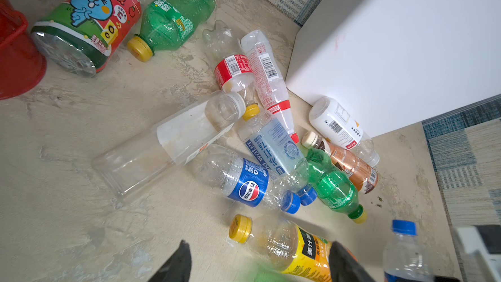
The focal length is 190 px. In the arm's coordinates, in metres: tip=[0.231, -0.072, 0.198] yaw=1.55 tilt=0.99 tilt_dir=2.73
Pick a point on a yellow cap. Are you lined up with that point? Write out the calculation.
Yellow cap: pixel (241, 224)
Going straight down, the gripper lands at: (190, 239)
Gap right in the image ≈ 0.050 m
Gap up in the image ≈ 0.015 m
Image right, in the arm's axes = (cos(yaw), sin(yaw)) = (cos(1.55), sin(1.55)) = (0.021, 1.000)
Image up, in the arm's axes = (-sin(yaw), cos(yaw)) = (-1.000, 0.021)
Move = gap right * image right + gap up * image up = 0.050 * (0.021, 1.000) + 0.015 * (-1.000, 0.021) = (-0.014, 0.050) m
Target = tip + move = (0.231, -0.072) + (-0.014, 0.050) = (0.217, -0.022) m
Distance to move = sqrt((-0.014)^2 + 0.050^2) = 0.052 m
Lined up (within 0.02 m)? 0.052 >= 0.02, so no
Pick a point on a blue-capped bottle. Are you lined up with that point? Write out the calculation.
Blue-capped bottle: pixel (235, 175)
Going straight down, the gripper lands at: (190, 239)
Gap right in the image ≈ 0.032 m
Gap up in the image ≈ 0.068 m
Image right, in the arm's axes = (cos(yaw), sin(yaw)) = (cos(1.55), sin(1.55)) = (0.021, 1.000)
Image up, in the arm's axes = (-sin(yaw), cos(yaw)) = (-1.000, 0.021)
Move = gap right * image right + gap up * image up = 0.032 * (0.021, 1.000) + 0.068 * (-1.000, 0.021) = (-0.067, 0.033) m
Target = tip + move = (0.231, -0.072) + (-0.067, 0.033) = (0.164, -0.039) m
Distance to move = sqrt((-0.067)^2 + 0.033^2) = 0.075 m
Lined up (within 0.02 m)? 0.075 >= 0.02, so no
